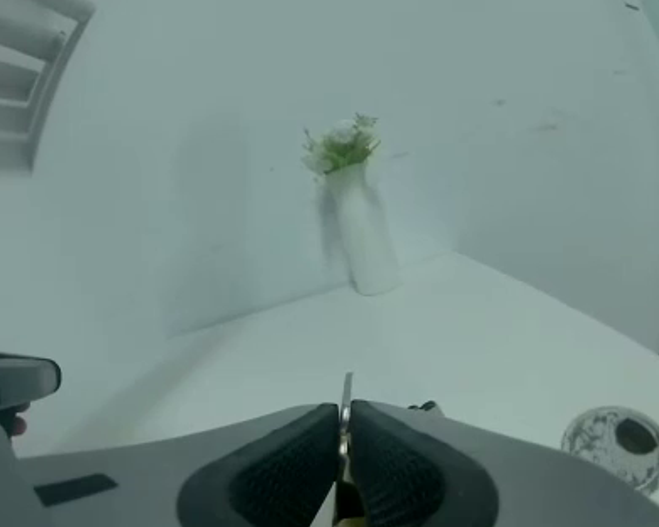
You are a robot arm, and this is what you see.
[request] Depth to the surface at <432, 53>, please. Answer in centimetres. Answer in JSON.
[reply] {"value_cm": 45.3}
[request] From this vantage point, how far off is the surface at <302, 117>? Answer in centimetres. Answer in JSON.
[reply] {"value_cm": 52.7}
[request] Give me the range from the camera to the surface at <531, 150>. Answer in centimetres. Answer in JSON.
[reply] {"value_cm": 45.9}
